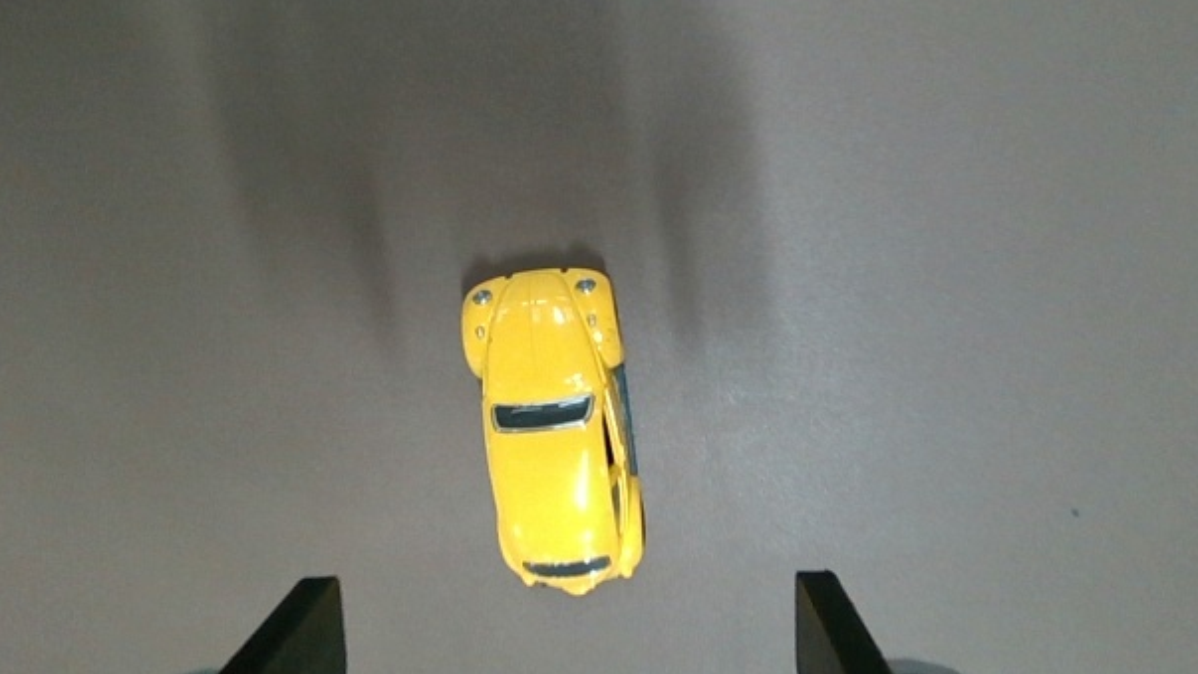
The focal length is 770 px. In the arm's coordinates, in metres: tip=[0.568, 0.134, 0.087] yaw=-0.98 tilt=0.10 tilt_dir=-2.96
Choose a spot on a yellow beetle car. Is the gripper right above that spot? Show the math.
Yellow beetle car: pixel (551, 438)
Spot straight below the gripper: (587, 489)
Error right in the image ≈ -0.009 m
Error up in the image ≈ 0.016 m
Image right, in the arm's axes = (cos(yaw), sin(yaw)) = (cos(-0.98), sin(-0.98)) = (0.557, -0.830)
Image up, in the arm's axes = (-sin(yaw), cos(yaw)) = (0.830, 0.557)
Move = error right × image right + error up × image up = -0.009 × (0.557, -0.830) + 0.016 × (0.830, 0.557) = (0.008, 0.016) m
Target = tip + move = (0.568, 0.134) + (0.008, 0.016) = (0.576, 0.150) m
Distance to move = √(0.008² + 0.016²) = 0.018 m
Lined up (within 0.02 m)? 0.018 < 0.02, so yes
